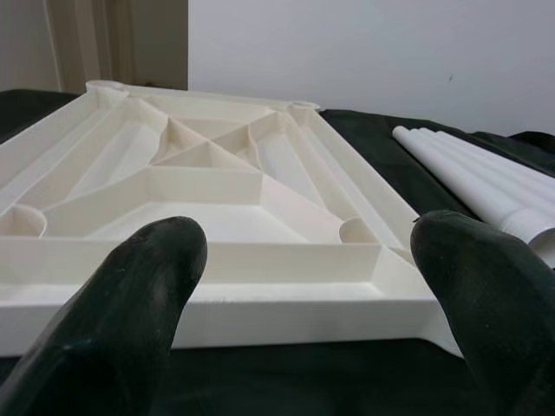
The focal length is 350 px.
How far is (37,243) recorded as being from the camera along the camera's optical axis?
175 millimetres

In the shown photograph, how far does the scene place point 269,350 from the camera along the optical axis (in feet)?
0.570

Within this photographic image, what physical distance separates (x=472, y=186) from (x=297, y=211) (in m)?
0.232

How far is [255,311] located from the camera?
0.171 meters

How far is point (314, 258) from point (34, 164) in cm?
25.3

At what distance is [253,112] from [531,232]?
413 millimetres

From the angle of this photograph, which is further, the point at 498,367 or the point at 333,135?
the point at 333,135

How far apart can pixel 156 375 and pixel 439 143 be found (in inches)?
23.17

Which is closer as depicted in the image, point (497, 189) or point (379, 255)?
point (379, 255)

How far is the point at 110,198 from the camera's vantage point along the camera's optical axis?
0.251 metres

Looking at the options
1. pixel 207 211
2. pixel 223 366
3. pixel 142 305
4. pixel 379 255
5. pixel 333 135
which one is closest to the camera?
pixel 142 305

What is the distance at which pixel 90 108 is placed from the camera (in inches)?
17.89

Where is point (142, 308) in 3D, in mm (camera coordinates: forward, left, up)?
(64, 25, -18)

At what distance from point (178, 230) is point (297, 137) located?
15.75 inches

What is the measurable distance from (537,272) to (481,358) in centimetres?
2.2

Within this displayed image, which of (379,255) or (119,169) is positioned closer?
(379,255)

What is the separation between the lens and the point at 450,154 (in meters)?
0.509

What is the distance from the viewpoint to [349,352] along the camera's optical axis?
0.584 ft

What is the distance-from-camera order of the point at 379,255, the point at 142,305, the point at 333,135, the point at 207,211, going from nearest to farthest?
the point at 142,305
the point at 379,255
the point at 207,211
the point at 333,135

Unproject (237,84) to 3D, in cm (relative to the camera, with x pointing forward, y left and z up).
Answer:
(66.3, 8.3, 23.3)

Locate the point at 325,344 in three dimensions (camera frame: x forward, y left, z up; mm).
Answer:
(181, -23, -70)

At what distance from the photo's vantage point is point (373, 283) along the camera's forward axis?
0.225m

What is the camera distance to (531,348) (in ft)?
0.201
